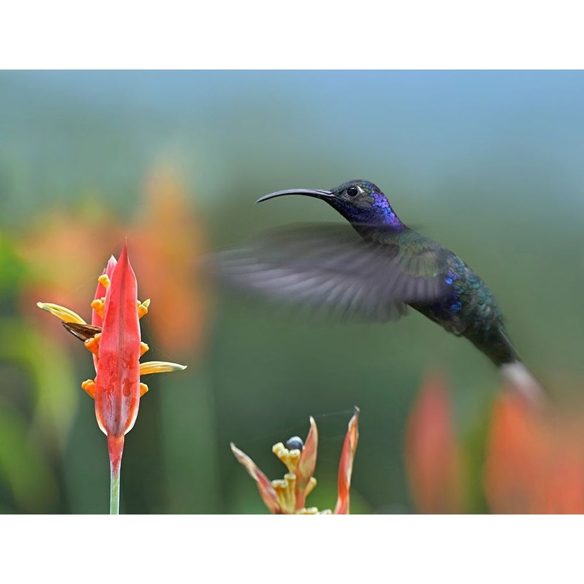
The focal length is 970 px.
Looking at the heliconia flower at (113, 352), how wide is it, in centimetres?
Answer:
About 5.7 centimetres, judging by the image.
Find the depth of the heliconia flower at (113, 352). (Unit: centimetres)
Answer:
Close to 36.3 centimetres.
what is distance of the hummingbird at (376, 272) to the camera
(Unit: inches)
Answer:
Around 16.2 inches.
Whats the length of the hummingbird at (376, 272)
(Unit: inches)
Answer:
around 5.8 inches
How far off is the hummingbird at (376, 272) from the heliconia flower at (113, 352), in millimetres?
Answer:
Straight line: 117 millimetres.
